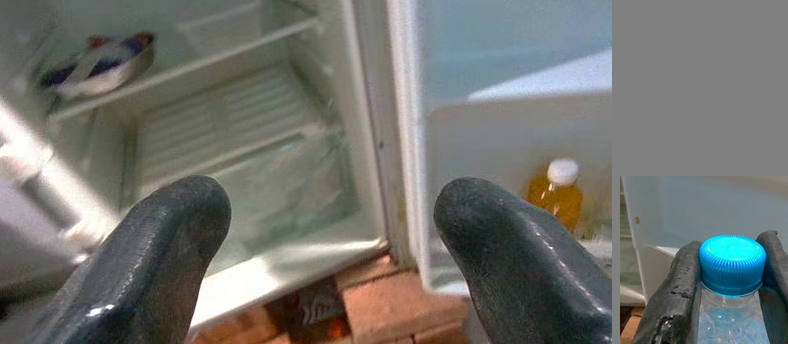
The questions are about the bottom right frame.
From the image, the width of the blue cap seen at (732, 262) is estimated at 1.1 in.
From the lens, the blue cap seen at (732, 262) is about 2.9 in away.
